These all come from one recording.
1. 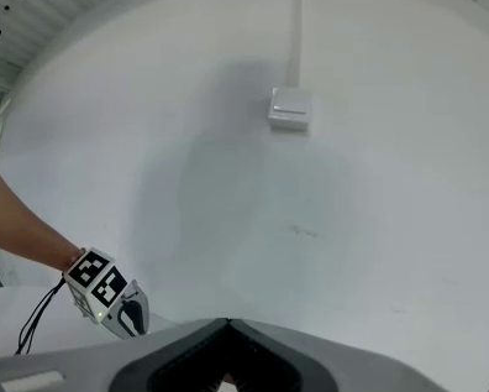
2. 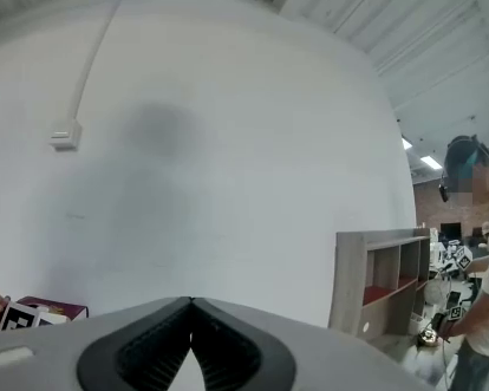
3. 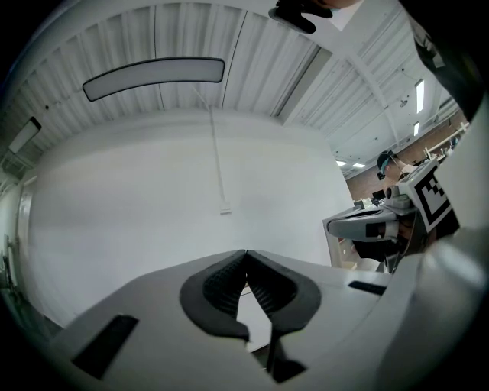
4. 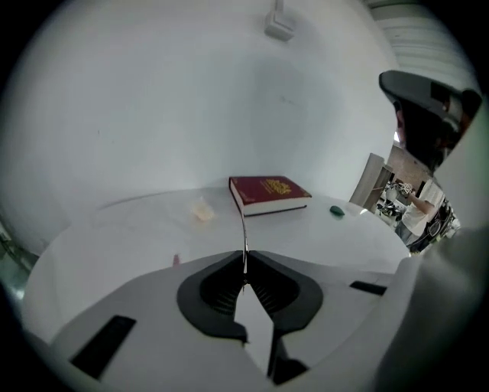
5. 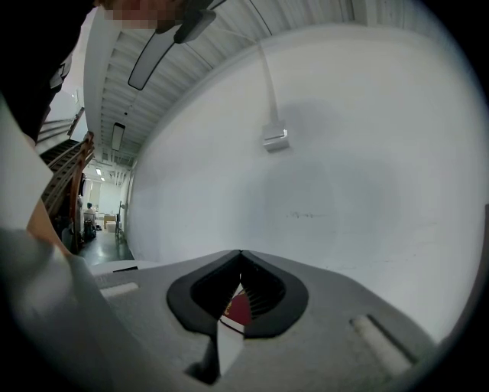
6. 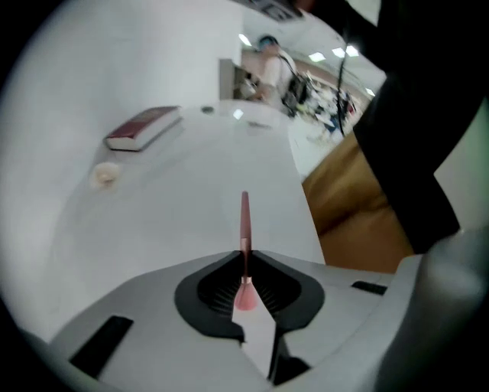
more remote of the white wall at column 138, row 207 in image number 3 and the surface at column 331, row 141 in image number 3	The surface at column 331, row 141 in image number 3
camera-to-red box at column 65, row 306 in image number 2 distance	275 mm
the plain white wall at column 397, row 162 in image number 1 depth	357 mm
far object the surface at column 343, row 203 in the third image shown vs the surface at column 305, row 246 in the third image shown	The surface at column 343, row 203 in the third image shown
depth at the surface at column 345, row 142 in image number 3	2158 mm
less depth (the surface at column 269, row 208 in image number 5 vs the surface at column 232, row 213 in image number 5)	The surface at column 269, row 208 in image number 5
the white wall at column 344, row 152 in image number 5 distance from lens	256 mm
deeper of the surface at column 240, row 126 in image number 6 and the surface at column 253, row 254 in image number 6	The surface at column 240, row 126 in image number 6
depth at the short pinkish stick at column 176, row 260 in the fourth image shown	166 mm
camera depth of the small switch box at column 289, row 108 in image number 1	380 mm
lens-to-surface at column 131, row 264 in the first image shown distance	459 mm
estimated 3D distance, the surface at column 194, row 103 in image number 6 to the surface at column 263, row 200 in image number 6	832 mm
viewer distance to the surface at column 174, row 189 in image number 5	722 mm
